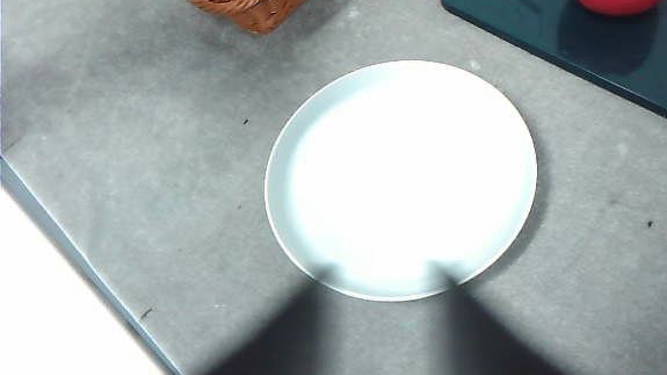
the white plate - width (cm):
18.5
